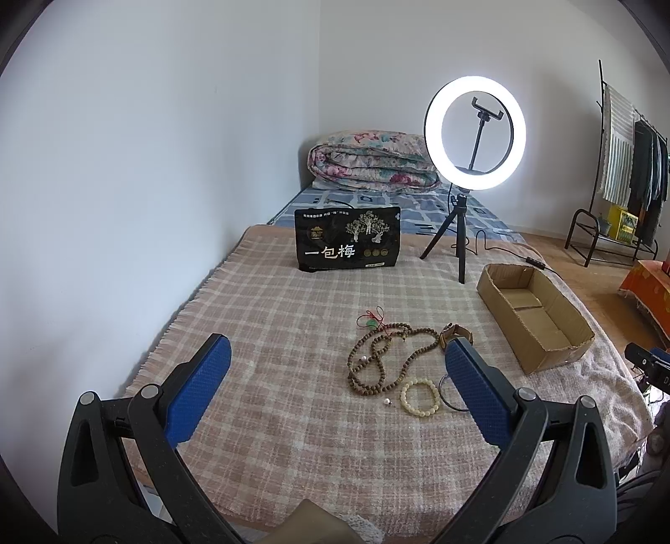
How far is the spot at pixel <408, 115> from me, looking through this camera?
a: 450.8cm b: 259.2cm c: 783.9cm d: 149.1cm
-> d
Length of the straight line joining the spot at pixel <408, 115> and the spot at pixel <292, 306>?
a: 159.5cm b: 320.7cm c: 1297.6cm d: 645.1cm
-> a
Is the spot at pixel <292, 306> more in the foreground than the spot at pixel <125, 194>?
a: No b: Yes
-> a
